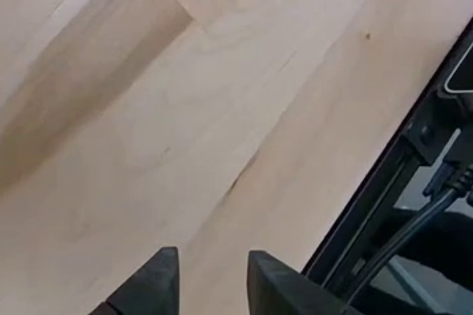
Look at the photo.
(1) Does the black frame rail at (375, 206) lie closer than 8 centimetres to the tips of the claw? Yes or no?
Solution: No
